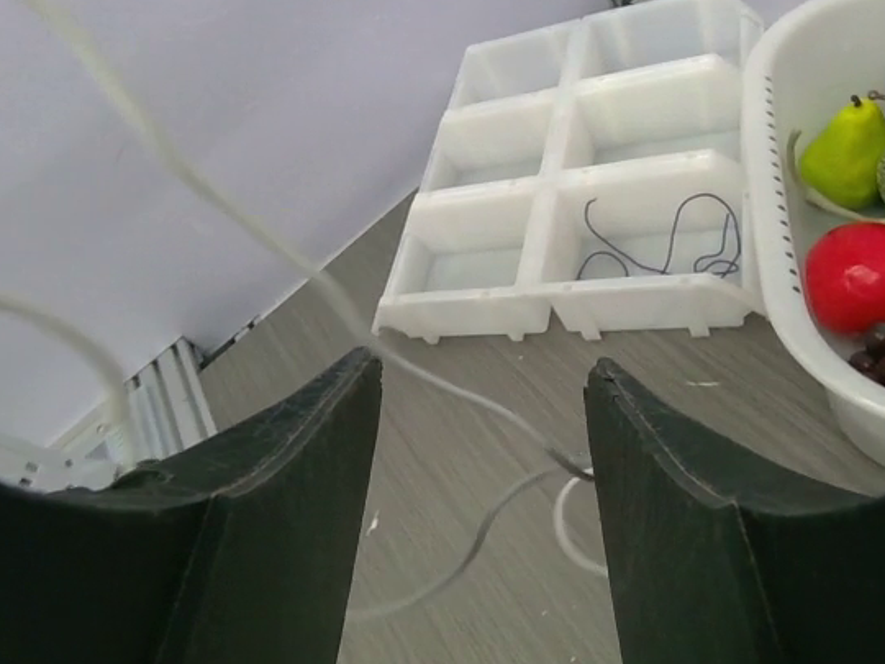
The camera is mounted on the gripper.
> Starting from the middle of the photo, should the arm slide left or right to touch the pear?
right
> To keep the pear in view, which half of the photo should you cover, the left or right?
left
